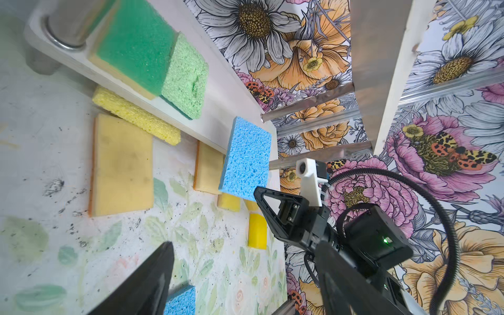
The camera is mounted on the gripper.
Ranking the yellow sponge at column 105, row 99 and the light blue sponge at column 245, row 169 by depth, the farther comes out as the light blue sponge.
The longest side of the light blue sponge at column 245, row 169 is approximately 11.7 cm.
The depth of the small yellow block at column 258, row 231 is 50.9 cm.
